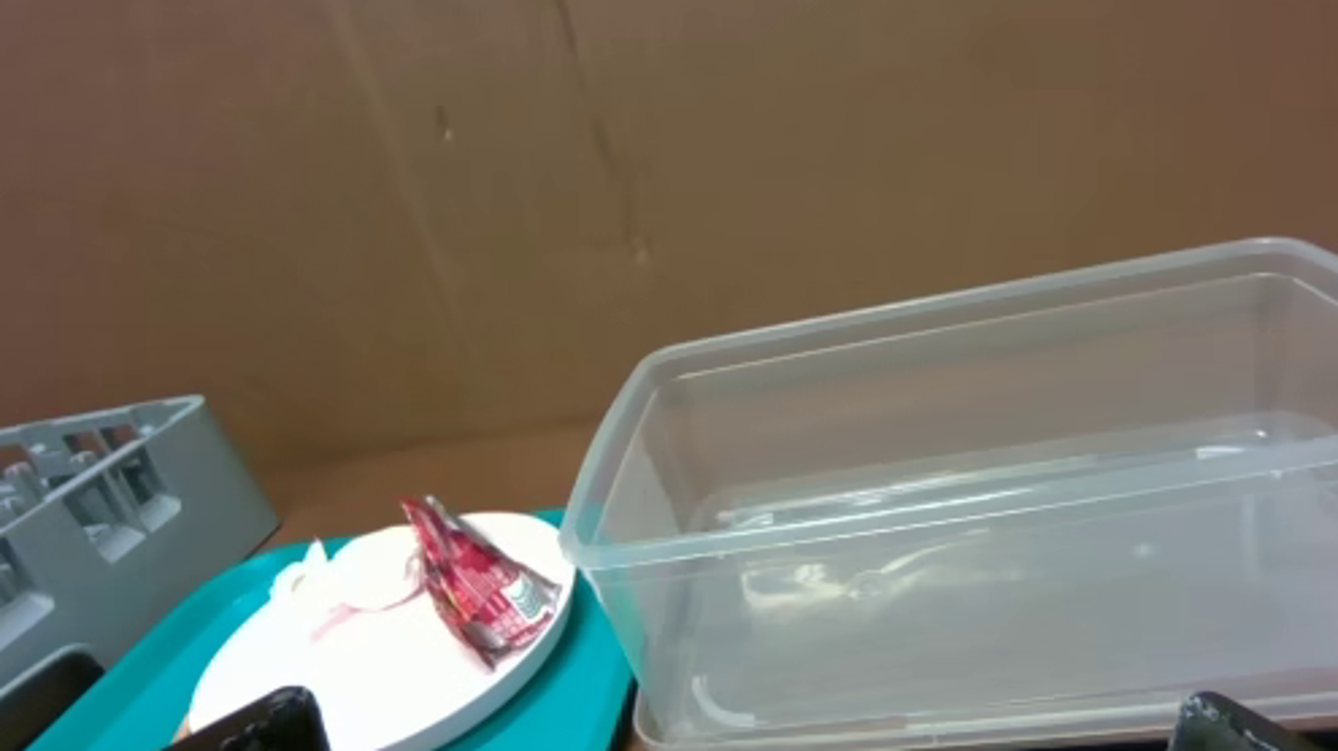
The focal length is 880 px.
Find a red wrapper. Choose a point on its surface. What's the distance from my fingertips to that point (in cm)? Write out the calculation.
Where the fingertips would meet: pixel (742, 737), depth: about 9.5 cm
Red wrapper: pixel (496, 598), depth: about 43.8 cm
Forward = object depth - fingertip depth = 43.8 - 9.5 = 34.3 cm
Right of the fingertips: about -12.4 cm
Down from the fingertips: about 5.7 cm
Straight-line distance = sqrt(forward^2 + right^2 + down^2) = sqrt(34.3^2 + (-12.4)^2 + 5.7^2) = 36.9 cm
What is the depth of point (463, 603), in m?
0.441
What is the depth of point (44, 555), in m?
0.458
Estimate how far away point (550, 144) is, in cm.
57.4
